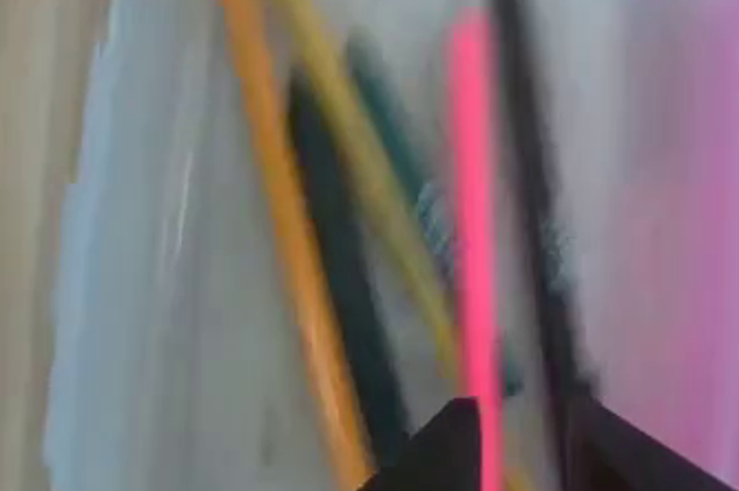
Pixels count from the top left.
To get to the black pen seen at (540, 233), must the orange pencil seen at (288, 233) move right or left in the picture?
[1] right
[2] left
1
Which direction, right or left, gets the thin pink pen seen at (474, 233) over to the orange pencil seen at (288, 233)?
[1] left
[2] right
1
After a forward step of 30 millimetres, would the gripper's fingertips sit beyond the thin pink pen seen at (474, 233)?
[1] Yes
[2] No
2
